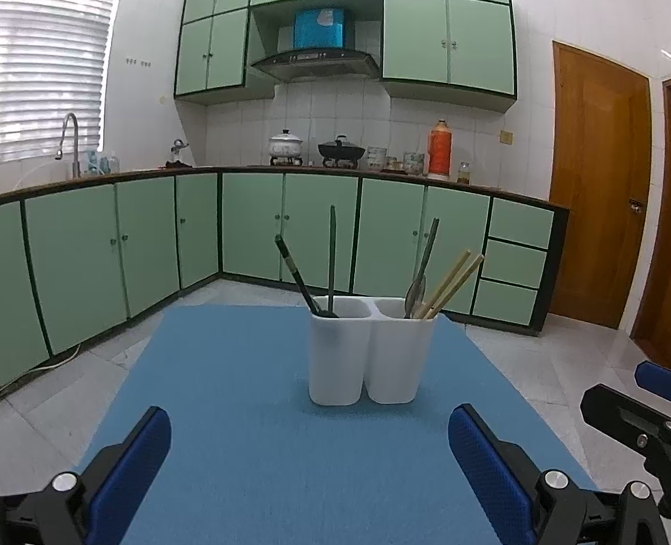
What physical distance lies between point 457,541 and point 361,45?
8.933 ft

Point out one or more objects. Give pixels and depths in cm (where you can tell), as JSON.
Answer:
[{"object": "hood", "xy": [315, 64], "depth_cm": 193.7}, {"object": "blue tabletop", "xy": [287, 517], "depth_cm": 24.6}, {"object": "blind", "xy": [5, 61]}, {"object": "white pot", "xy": [285, 144], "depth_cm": 218.0}, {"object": "green-fronted counter", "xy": [253, 230], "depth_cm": 219.3}, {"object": "tap", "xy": [76, 144], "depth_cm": 141.3}]

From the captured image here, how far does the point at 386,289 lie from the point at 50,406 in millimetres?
1820

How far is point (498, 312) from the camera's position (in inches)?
72.85

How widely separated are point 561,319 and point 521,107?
1531 mm

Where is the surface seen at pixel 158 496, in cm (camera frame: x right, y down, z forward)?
(-16.4, 20.7, 23.9)

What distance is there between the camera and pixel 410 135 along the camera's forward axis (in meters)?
2.25

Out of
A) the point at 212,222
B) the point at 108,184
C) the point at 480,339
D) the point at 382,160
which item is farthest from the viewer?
the point at 212,222

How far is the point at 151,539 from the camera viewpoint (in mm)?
194

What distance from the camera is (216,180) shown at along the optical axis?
2143 millimetres

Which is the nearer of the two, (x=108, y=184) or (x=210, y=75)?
(x=108, y=184)

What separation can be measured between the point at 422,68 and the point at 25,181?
227.3 centimetres

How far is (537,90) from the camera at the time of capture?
1.87 metres

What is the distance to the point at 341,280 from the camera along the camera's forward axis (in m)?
2.11

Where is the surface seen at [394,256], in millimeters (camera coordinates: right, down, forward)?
(339, -95, 1963)

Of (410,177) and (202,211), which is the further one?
(202,211)

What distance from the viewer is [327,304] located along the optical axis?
0.43 metres

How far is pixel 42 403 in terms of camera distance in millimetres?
881
